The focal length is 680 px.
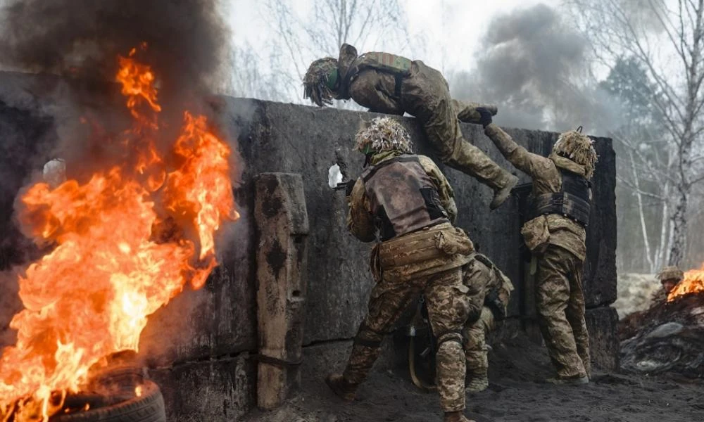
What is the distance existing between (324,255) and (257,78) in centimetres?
1602

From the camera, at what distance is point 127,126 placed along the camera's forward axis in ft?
14.7

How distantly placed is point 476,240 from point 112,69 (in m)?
4.36

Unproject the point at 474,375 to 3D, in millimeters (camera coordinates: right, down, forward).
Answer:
(1122, 1510, 6211)

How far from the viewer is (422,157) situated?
5.37m

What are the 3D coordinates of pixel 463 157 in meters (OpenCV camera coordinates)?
(1.12, -0.54, 6.81)

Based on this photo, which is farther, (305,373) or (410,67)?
(410,67)

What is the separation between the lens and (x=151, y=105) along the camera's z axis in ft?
15.0

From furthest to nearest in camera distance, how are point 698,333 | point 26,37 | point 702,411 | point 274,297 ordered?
point 698,333 > point 702,411 > point 274,297 > point 26,37

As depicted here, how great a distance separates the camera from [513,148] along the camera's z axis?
6984mm

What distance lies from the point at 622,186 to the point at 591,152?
26.7 m

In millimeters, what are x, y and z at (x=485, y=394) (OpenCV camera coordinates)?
(1211, 1671, 6137)

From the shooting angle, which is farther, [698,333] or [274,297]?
[698,333]

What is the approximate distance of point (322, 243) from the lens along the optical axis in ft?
19.1

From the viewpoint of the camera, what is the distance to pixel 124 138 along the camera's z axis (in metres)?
4.45

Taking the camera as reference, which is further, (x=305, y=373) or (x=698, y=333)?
(x=698, y=333)

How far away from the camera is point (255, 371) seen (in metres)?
5.25

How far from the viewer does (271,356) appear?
5.09m

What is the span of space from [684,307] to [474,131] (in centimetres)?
448

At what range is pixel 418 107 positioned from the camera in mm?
6676

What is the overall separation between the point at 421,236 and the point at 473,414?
157cm

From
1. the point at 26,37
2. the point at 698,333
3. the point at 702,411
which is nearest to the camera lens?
the point at 26,37

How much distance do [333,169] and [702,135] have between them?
13379mm
